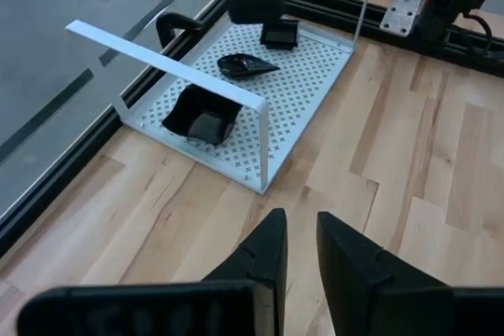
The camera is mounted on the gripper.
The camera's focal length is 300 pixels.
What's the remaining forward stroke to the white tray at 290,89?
38.3 cm

